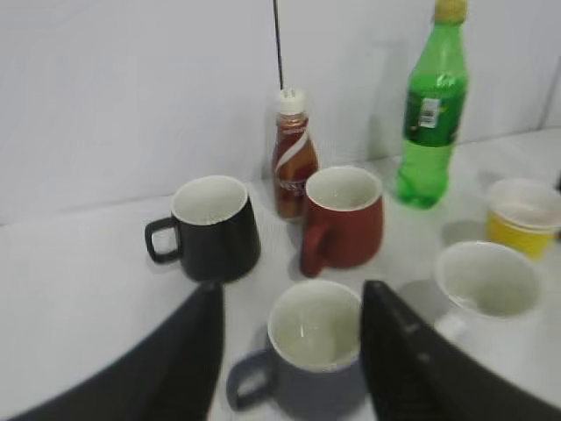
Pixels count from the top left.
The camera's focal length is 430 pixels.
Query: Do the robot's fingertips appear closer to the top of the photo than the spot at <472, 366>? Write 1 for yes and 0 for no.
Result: 1.
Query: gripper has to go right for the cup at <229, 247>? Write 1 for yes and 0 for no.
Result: 0
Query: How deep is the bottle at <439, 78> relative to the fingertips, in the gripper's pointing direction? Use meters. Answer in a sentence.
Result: For the fingertips to be even with the bottle at <439, 78>, the arm must advance 0.356m.
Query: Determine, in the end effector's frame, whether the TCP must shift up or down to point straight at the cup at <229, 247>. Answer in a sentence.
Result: In gripper coordinates, the vertical direction toward the cup at <229, 247> is down.
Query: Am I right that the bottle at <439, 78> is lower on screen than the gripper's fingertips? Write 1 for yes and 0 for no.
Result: 0.
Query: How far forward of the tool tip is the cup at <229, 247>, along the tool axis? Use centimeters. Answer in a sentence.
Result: The fingertips would come level with the cup at <229, 247> after a forward move of 28.9cm.
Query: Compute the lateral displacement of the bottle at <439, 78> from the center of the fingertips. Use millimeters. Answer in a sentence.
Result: Relative to the jaws, the side-to-side position of the bottle at <439, 78> is 157mm right.
